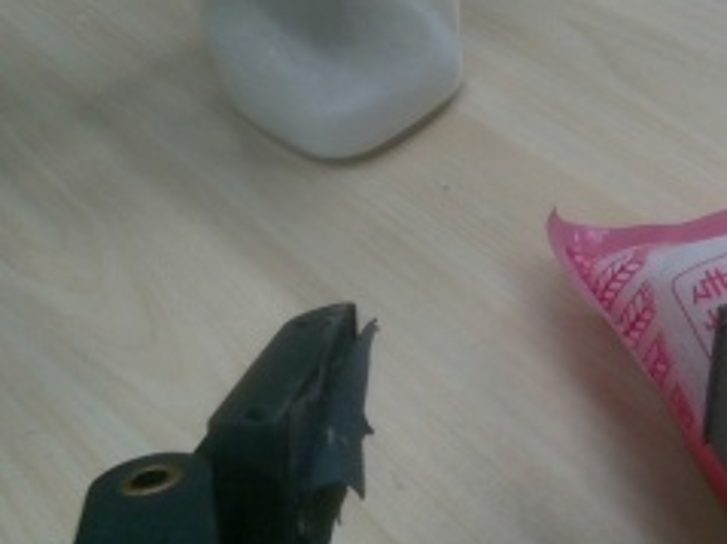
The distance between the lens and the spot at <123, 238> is 0.226 metres.
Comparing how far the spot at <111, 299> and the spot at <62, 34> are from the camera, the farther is the spot at <62, 34>.
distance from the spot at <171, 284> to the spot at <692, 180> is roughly 0.164 metres
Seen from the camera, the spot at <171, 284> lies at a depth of 0.210 metres.
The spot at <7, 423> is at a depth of 0.190 metres.
